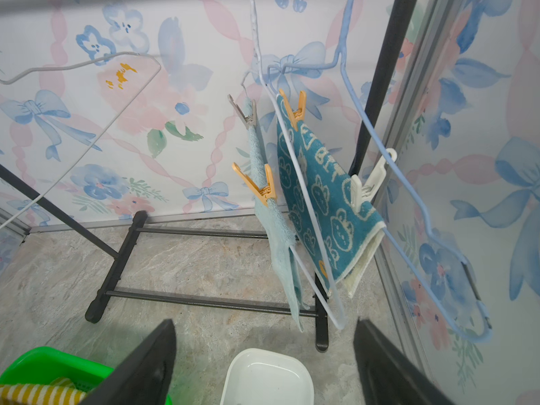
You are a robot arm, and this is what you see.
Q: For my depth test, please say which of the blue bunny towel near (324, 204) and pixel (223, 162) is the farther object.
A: Pixel (223, 162)
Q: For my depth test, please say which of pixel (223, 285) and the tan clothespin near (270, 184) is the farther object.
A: Pixel (223, 285)
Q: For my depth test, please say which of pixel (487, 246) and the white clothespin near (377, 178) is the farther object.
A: Pixel (487, 246)
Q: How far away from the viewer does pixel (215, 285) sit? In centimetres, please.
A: 60.6 centimetres
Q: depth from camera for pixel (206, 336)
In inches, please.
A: 21.1 inches
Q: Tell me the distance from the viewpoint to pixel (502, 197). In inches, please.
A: 11.9 inches
